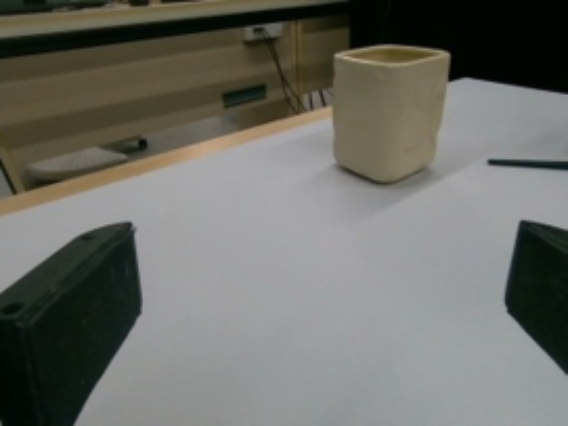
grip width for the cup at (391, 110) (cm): 9.9
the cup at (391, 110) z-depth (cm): 31.5
